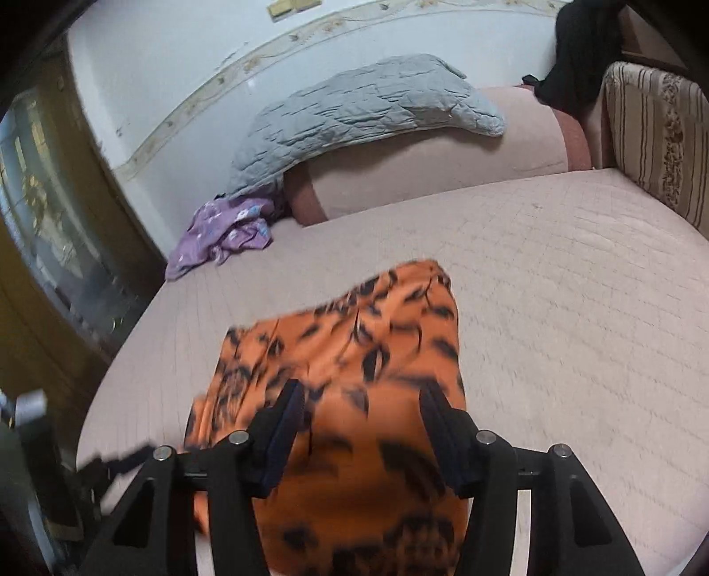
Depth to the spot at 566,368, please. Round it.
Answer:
7 inches
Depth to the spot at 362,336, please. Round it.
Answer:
9 inches
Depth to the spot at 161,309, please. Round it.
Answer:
24 inches
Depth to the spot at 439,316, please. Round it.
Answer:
8 inches
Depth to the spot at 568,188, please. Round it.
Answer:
15 inches
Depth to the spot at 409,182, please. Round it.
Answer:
22 inches
